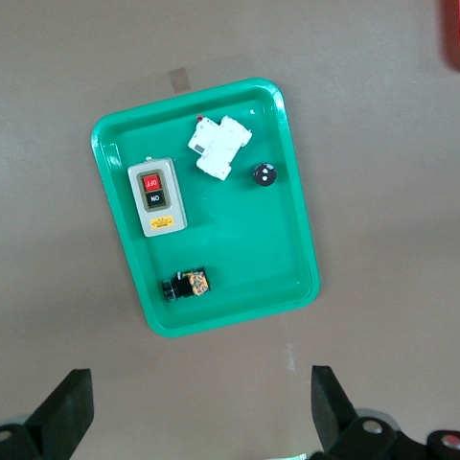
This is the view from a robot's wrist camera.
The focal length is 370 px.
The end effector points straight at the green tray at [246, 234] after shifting 3.9 cm to the right and 2.7 cm up.
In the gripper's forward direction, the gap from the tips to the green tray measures 39.6 cm.
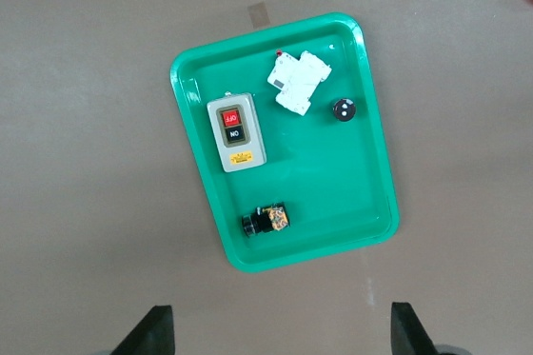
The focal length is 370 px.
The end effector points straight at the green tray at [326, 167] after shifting 3.8 cm to the right and 3.3 cm up.
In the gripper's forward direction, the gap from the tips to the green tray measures 39.3 cm.
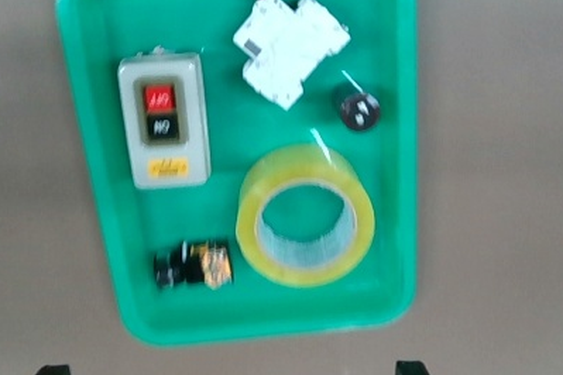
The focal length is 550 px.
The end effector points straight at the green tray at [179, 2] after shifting 6.1 cm to the left and 16.7 cm up.
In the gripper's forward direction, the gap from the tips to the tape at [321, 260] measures 30.1 cm.
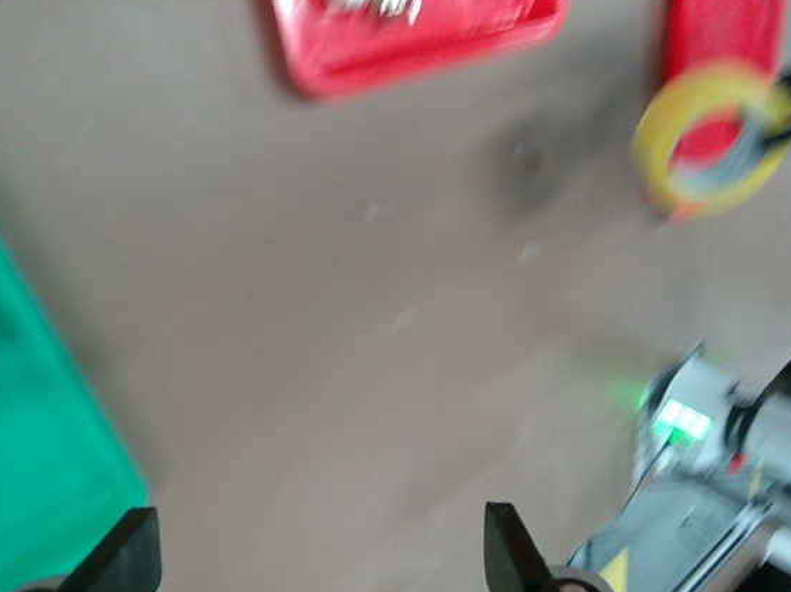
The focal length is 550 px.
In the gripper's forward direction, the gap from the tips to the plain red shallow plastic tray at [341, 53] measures 33.7 cm.
